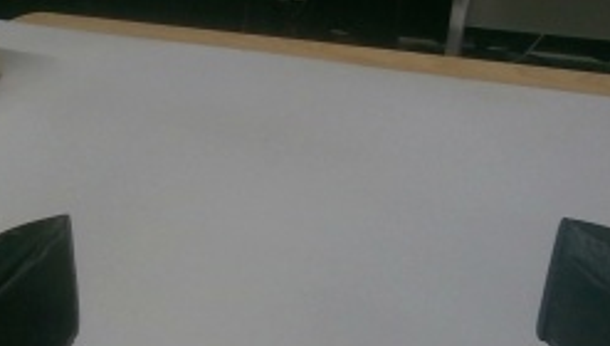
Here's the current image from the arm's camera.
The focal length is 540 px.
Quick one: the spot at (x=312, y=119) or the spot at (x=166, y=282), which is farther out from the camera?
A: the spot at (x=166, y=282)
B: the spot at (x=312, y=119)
B
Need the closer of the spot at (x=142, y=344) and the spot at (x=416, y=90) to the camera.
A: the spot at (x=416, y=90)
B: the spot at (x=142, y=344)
B
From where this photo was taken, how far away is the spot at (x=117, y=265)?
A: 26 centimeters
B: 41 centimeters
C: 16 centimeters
A
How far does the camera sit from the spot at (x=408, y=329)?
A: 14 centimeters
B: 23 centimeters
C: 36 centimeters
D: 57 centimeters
B
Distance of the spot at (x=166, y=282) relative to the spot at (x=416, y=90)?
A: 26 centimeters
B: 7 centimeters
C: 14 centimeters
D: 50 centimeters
A
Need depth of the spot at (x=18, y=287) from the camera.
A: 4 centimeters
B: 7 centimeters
B
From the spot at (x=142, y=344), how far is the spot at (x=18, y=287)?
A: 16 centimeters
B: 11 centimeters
A
